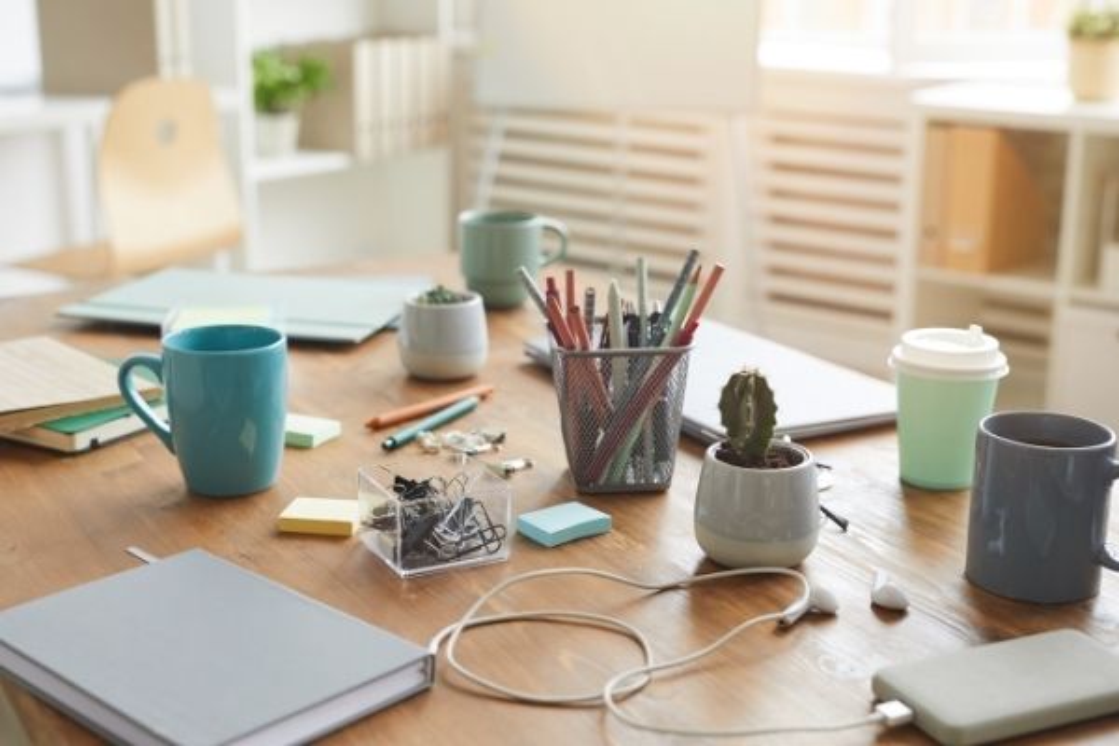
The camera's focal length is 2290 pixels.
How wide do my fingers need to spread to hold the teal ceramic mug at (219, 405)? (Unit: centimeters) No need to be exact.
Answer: 11
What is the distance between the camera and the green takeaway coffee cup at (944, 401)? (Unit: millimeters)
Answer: 1467
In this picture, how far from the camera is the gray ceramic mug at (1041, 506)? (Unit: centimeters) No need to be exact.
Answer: 130
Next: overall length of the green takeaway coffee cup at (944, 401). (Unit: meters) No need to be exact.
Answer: 0.10
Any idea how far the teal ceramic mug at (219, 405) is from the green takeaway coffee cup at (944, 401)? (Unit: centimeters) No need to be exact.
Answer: 46
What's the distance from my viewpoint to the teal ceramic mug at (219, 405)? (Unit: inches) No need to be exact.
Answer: 57
